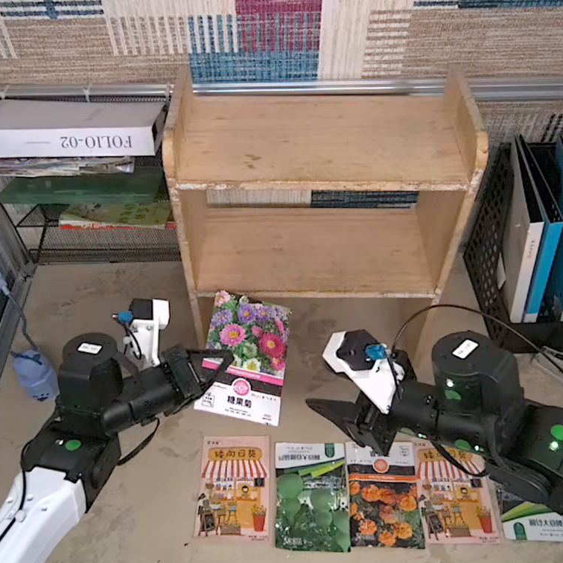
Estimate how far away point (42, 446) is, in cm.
58.0
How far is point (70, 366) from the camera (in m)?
0.58
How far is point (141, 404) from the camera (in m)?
0.66
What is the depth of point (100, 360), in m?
0.59
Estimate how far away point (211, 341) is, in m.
0.75
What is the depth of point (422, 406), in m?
0.57
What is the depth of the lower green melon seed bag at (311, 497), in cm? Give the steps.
Real size ~ 11.3 cm
Edges: (275, 497), (347, 497)
Apparent size = 347 - 275 = 72 px
Focal length ~ 570 px
Depth = focal length * real size / apparent size = 570 * 11.3 / 72 = 89.5 cm
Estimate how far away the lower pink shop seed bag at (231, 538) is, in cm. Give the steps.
Real size ~ 11.6 cm
Edges: (193, 537), (269, 540)
Apparent size = sqrt((269 - 193)**2 + (540 - 537)**2) = 76 px
Depth = focal length * real size / apparent size = 570 * 11.6 / 76 = 87.0 cm
